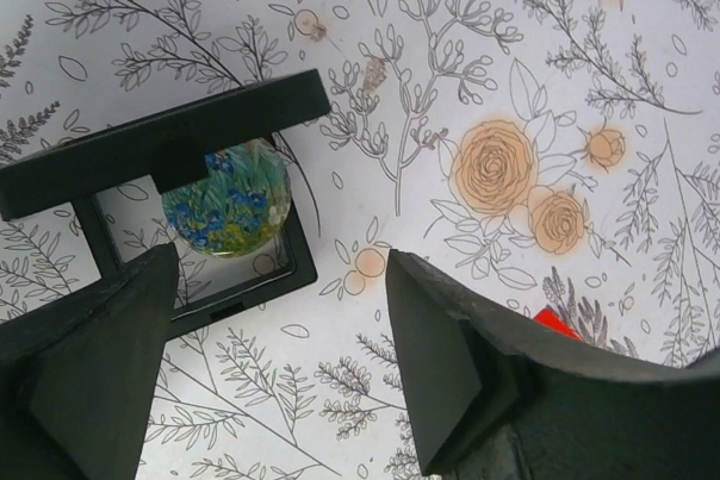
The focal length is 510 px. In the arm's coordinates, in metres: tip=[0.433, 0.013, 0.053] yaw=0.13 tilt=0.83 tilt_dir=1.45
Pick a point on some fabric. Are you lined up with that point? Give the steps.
Fabric: pixel (545, 50)
Where the gripper would land, going straight down: (260, 249)
Error right in the picture ≈ 0.123 m
Error up in the picture ≈ 0.075 m
Picture right, in the arm's axes = (cos(yaw), sin(yaw)) = (cos(0.13), sin(0.13)) = (0.992, 0.130)
Picture up, in the arm's axes = (-sin(yaw), cos(yaw)) = (-0.130, 0.992)
Move = error right × picture right + error up × picture up = 0.123 × (0.992, 0.130) + 0.075 × (-0.130, 0.992) = (0.112, 0.090) m
New position = tip + move = (0.433, 0.013) + (0.112, 0.090) = (0.545, 0.103) m
Distance to move = √(0.112² + 0.090²) = 0.144 m
Lined up (within 0.02 m)? 0.144 ≥ 0.02, so no
